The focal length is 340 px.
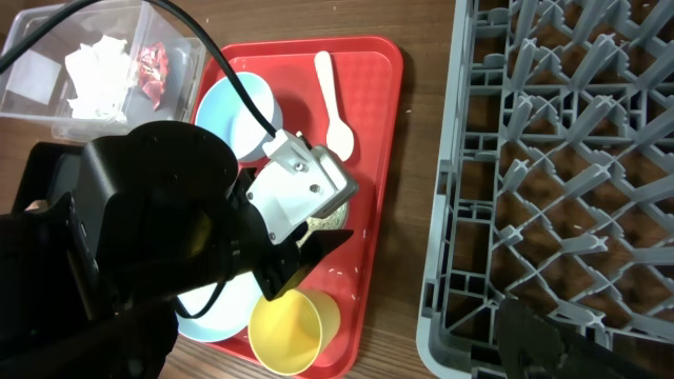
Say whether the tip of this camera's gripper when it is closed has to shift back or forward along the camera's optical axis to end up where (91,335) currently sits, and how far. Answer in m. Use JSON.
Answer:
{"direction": "back", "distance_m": 0.027}

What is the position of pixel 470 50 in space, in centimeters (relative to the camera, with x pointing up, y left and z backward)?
(13.4, -13.2, -32.9)

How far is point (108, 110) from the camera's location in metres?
0.56

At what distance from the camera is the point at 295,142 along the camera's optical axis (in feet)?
0.76

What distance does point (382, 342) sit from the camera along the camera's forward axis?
35.5 cm

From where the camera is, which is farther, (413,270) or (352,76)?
(352,76)

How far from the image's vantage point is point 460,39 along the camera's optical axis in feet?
0.95

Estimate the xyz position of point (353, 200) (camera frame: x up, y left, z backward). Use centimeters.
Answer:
(-1.4, -2.3, -39.7)

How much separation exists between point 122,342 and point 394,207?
12.97 inches

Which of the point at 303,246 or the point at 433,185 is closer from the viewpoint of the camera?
the point at 303,246

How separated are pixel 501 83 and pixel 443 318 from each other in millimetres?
246

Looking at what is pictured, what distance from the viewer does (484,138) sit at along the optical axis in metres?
0.35

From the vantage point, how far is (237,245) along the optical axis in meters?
0.24

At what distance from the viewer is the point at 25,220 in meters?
0.19

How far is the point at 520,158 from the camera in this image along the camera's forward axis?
33.8cm

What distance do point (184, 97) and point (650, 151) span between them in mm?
565

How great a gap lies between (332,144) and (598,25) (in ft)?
0.97

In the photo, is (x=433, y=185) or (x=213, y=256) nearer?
(x=213, y=256)

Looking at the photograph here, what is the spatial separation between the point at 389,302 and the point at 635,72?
0.33 metres

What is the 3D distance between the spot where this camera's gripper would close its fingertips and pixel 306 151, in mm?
154

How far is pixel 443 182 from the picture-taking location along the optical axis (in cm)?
27.7

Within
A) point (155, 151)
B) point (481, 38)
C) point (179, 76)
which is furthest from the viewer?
point (179, 76)

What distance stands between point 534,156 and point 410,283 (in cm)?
17.7

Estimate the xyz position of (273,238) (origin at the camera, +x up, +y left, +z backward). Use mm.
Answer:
(-38, 45, -258)

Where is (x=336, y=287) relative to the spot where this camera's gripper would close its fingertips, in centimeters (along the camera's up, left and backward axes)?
(-7.6, -0.4, -28.8)

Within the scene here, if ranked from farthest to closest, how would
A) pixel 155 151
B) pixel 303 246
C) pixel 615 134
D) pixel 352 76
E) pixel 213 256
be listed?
1. pixel 352 76
2. pixel 615 134
3. pixel 303 246
4. pixel 213 256
5. pixel 155 151

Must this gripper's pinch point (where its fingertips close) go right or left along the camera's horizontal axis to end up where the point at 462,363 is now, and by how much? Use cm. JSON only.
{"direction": "right", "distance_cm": 9.7}
